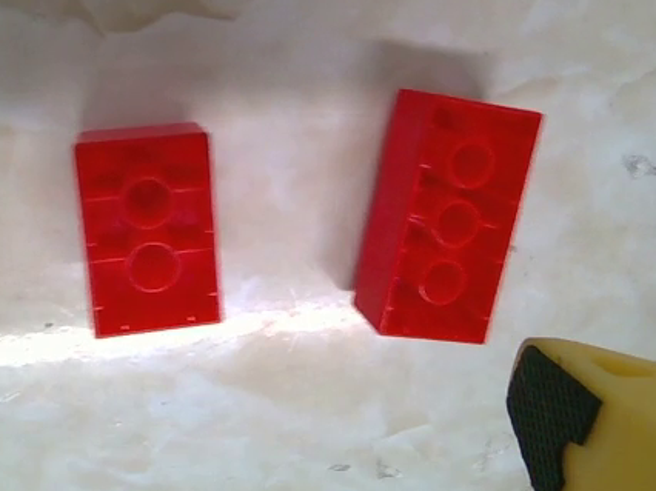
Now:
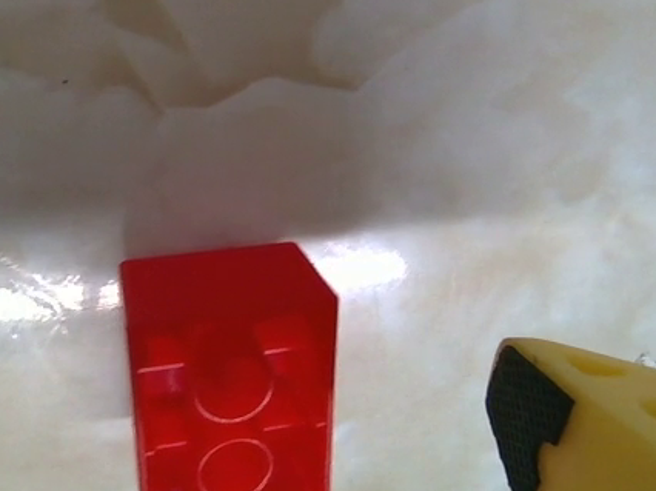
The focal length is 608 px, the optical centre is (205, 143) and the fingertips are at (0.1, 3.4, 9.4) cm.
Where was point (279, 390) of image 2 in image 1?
[180, 205]
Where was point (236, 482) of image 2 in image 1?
[155, 278]
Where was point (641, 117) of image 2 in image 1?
[450, 40]
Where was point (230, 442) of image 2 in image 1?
[147, 244]
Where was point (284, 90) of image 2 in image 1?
[184, 20]
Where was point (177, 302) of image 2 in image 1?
[106, 142]
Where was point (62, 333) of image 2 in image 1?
[39, 192]
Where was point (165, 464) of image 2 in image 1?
[107, 273]
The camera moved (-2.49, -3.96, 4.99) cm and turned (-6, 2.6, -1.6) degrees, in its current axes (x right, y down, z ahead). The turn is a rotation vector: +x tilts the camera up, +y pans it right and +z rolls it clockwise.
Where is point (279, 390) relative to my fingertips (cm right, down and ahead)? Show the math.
Match in image 1: (180, 205)
Lens distortion: small
Without the rotation = (180, 205) rotated by (6, -2.6, 1.6) degrees = (152, 140)
Parallax in y = 140 − 390 = -250 px
Pixels from centre = 140 − 143 = -3 px
Depth = (focal length × move down − pixels from centre × move ahead) ÷ parallax = (608 × (-3.96) − (-3) × 4.99) ÷ (-250) = (-2407.68 − (-14.97)) ÷ (-250) = -2392.71 ÷ (-250) = 9.6 cm
Right of the camera = (x − centre x) × depth ÷ focal length = (279 − 205) × 9.6 ÷ 608 = 1.2 cm
Down from the camera = (y − centre y) × depth ÷ focal length = (390 − 143) × 9.6 ÷ 608 = 3.9 cm
From the fingertips = (right, down, depth) − fingertips = (1.2, 3.9, 9.6) − (0.1, 3.4, 9.4) = (1.1, 0.5, 0.2) cm
Is that point where the fingertips would close? yes
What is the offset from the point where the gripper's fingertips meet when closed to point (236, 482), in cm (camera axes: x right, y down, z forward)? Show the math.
Match in image 1: (155, 278)
Lens distortion: small
Without the rotation = (155, 278) rotated by (6, -2.6, 1.6) degrees = (125, 211)
Parallax in y = 211 − 482 = -271 px
Pixels from centre = 211 − 143 = 68 px
Depth = (focal length × move down − pixels from centre × move ahead) ÷ parallax = (608 × (-3.96) − 68 × 4.99) ÷ (-271) = (-2407.68 − 339.32) ÷ (-271) = -2747 ÷ (-271) = 10.1 cm
Right of the camera = (x − centre x) × depth ÷ focal length = (236 − 205) × 10.1 ÷ 608 = 0.5 cm
Down from the camera = (y − centre y) × depth ÷ focal length = (482 − 143) × 10.1 ÷ 608 = 5.6 cm
From the fingertips = (right, down, depth) − fingertips = (0.5, 5.6, 10.1) − (0.1, 3.4, 9.4) = (0.4, 2.2, 0.7) cm
Is that point where the fingertips would close? no
